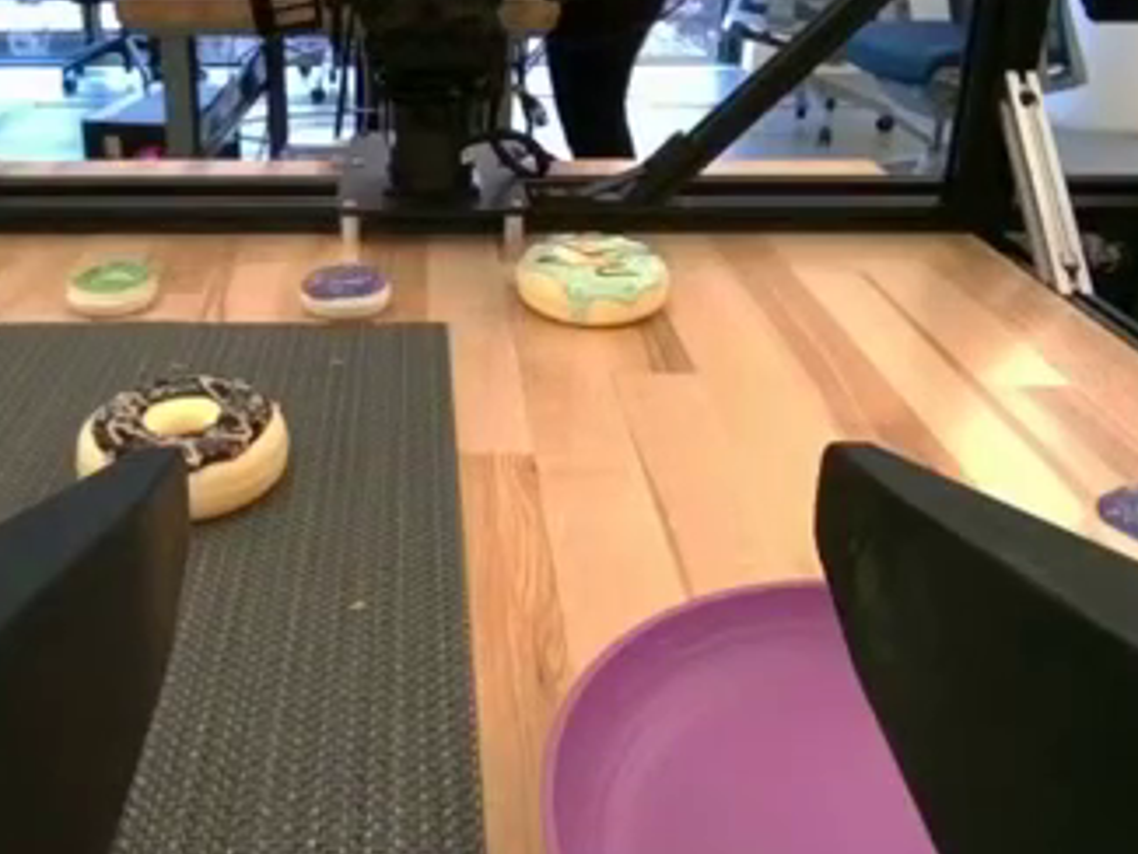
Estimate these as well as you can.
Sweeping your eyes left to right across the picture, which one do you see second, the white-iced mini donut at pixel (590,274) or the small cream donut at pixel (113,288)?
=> the white-iced mini donut
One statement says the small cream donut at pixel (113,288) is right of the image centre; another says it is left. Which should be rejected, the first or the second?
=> the first
